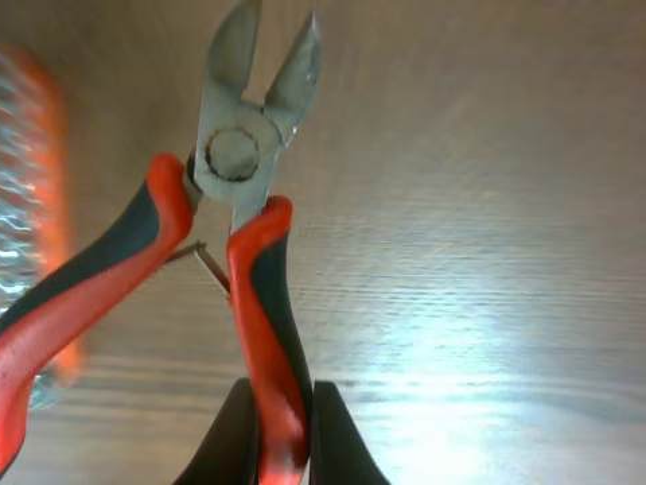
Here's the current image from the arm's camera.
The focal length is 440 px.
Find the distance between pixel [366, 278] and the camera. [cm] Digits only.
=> 18
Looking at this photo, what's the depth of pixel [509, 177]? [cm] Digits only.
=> 17
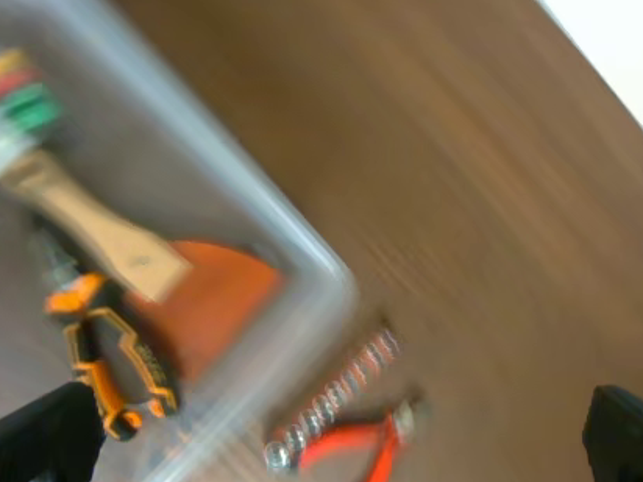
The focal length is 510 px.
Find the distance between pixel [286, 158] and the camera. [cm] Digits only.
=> 36
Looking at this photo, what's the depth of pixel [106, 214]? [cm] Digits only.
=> 34
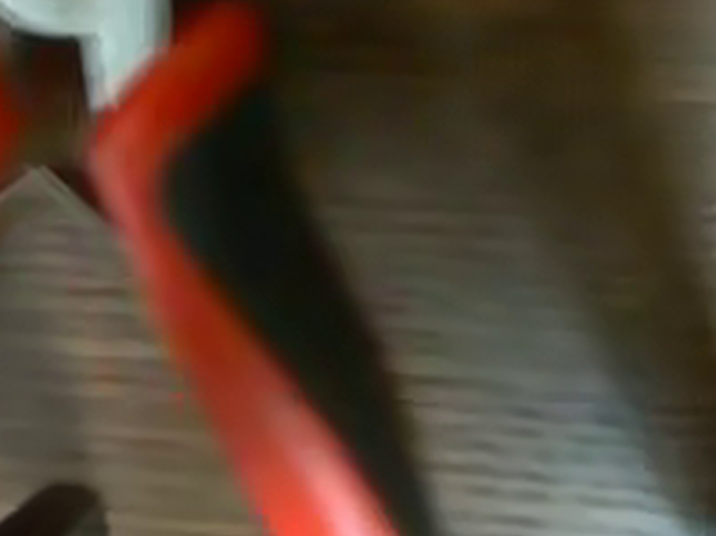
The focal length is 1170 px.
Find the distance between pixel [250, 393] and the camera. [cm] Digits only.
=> 8
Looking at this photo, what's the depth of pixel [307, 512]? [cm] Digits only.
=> 9
